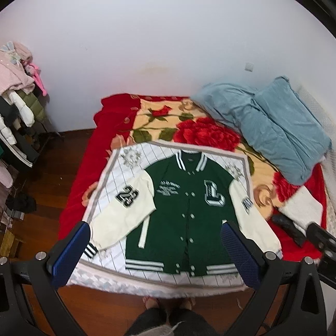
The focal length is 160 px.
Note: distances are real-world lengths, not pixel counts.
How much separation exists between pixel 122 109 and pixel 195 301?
1439 millimetres

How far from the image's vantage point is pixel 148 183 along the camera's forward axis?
75.5 centimetres

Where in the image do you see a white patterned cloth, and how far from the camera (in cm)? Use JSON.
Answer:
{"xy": [112, 186], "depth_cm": 74.4}

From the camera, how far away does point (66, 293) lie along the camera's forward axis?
2.147 feet

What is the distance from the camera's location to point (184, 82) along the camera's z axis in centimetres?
118.8

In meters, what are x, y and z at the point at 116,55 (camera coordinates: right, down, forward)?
(-0.378, -0.889, 0.969)

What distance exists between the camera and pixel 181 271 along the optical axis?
0.50m

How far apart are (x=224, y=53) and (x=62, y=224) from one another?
154.4 centimetres

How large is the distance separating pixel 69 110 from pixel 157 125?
40.86 inches

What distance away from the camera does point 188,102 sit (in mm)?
1232

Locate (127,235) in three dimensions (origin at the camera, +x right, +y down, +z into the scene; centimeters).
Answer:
(-16.0, 27.4, 58.9)

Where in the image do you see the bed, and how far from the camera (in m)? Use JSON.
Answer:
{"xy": [81, 181], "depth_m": 0.745}

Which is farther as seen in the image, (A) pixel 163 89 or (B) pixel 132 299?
(A) pixel 163 89

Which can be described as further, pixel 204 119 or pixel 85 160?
pixel 204 119

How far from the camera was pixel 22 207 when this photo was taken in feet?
3.08

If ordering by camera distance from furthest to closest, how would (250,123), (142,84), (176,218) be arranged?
(142,84) > (250,123) > (176,218)

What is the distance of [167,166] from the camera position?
821 millimetres

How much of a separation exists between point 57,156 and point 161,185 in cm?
129.8

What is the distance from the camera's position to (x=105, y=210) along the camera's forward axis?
662 mm
